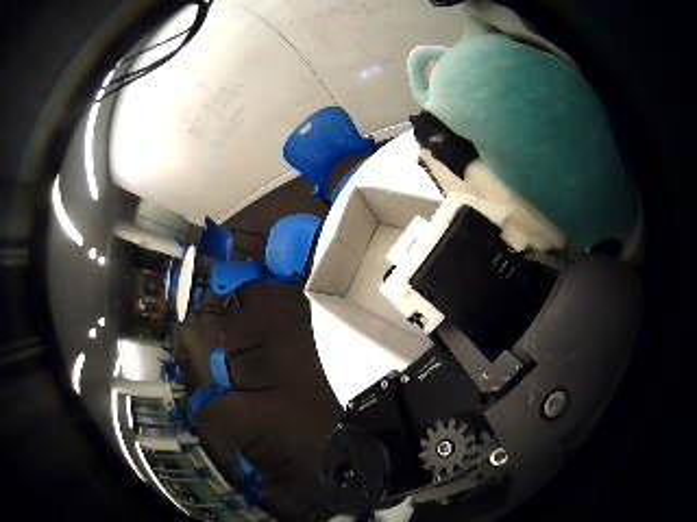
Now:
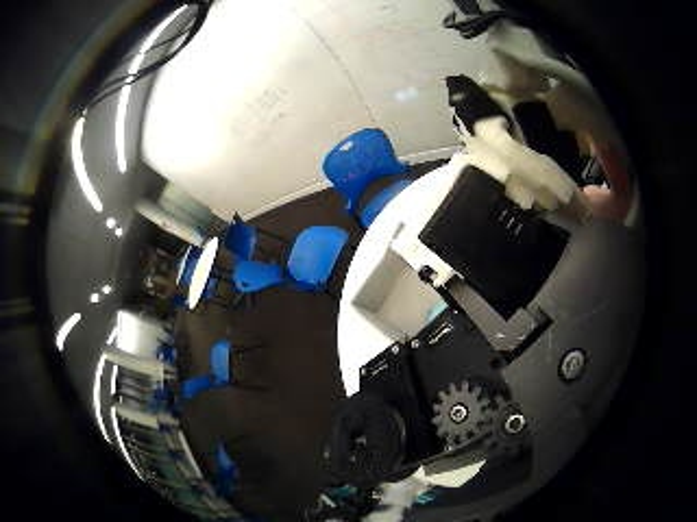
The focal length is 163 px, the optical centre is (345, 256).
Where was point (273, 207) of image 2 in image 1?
[245, 205]
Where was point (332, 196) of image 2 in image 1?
[300, 184]
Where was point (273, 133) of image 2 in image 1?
[235, 129]
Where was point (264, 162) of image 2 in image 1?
[230, 159]
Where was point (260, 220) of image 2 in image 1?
[234, 220]
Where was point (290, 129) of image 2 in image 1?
[251, 122]
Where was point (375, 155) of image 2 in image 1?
[337, 135]
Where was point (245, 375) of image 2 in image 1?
[245, 378]
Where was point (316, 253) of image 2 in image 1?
[290, 244]
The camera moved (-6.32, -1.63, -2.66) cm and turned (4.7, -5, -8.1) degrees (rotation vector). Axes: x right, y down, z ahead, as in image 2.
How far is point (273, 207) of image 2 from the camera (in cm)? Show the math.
Match in image 1: (245, 205)
Lens distortion: too large to triangulate
Depth by eye: about 296.7 cm
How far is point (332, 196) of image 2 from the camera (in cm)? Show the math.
Match in image 1: (300, 184)
Lens distortion: small
Without the rotation = (300, 184) rotated by (-4.7, 5, 8.1) degrees = (325, 196)
Parallax in x = 325 - 332 = -7 px, too small to triangulate
Depth by eye: about 218.5 cm
